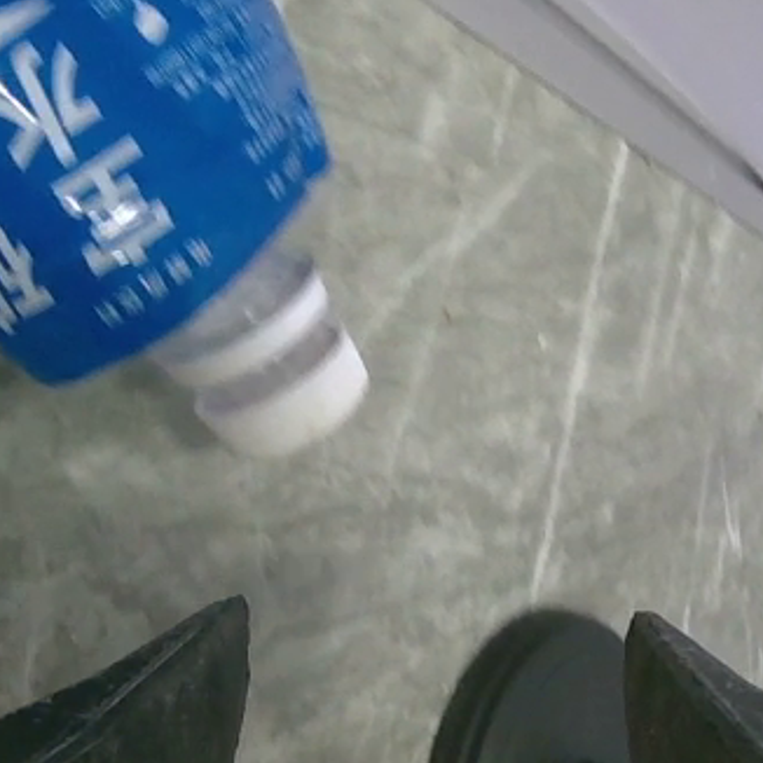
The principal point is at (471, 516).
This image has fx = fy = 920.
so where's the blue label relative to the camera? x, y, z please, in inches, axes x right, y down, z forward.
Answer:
(-1.9, -1.7, 4.4)
